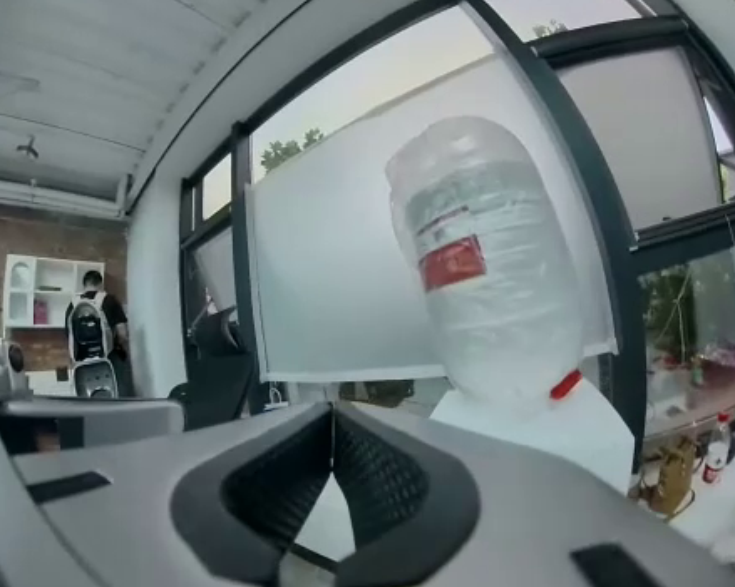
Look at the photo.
Need the farther of the spot at pixel (210, 66) and the red label located at (452, 261) from the camera.
The spot at pixel (210, 66)
is the spot at pixel (146, 313) behind the spot at pixel (213, 99) depth-wise
Answer yes or no.
Yes
In this picture, how far from the camera is the spot at pixel (451, 275), in meters?
About 0.36 m
quick q: the spot at pixel (191, 347) farther from cam than the spot at pixel (287, 258)? Answer yes or no.
Yes
Distance of the spot at pixel (191, 347) relative to the red label located at (452, 261), in meters?
About 2.16 m
